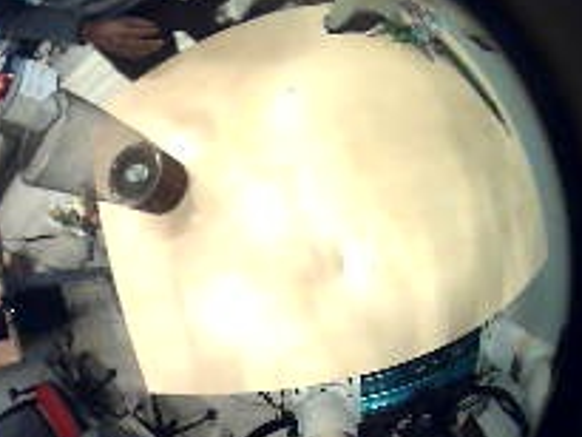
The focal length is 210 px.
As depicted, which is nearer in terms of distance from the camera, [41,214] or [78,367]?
[78,367]

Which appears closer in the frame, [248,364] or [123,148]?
[123,148]

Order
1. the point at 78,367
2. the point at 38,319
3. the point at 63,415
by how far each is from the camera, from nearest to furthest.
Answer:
the point at 63,415 → the point at 38,319 → the point at 78,367

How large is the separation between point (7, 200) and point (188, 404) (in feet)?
10.798

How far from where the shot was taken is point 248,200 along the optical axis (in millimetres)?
360

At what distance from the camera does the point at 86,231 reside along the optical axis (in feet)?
3.102

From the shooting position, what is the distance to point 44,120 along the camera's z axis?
131mm

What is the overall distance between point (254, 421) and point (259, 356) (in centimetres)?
118.6

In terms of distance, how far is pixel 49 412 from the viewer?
0.344 meters

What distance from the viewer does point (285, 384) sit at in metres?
0.314

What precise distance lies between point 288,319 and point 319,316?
50mm

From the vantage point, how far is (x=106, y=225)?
0.351 m

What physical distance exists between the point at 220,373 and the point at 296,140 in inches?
17.29

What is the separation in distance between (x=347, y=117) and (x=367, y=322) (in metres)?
0.335

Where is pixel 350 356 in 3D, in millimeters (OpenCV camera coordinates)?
(118, 214, 324)

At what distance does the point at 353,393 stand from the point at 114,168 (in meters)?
0.542

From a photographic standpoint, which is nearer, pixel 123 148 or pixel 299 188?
pixel 123 148

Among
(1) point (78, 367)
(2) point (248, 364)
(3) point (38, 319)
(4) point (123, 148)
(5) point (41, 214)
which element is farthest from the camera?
(5) point (41, 214)

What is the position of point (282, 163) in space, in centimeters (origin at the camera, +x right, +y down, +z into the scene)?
(-1.1, -9.2, 37.1)

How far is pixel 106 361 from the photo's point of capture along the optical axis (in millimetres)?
941

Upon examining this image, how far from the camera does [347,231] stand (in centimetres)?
35.5

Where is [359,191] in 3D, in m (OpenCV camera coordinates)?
(0.110, -0.044, 0.365)

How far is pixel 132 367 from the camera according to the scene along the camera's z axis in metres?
0.950
